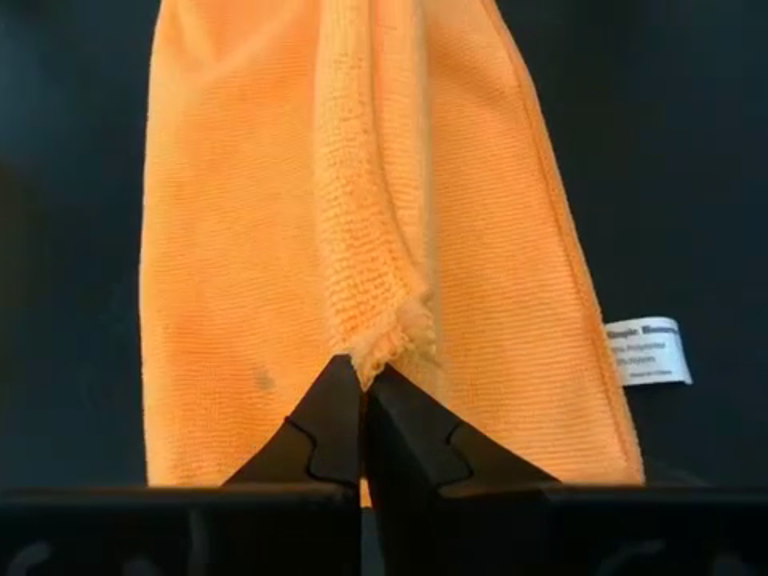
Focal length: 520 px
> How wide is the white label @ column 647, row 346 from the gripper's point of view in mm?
21 mm
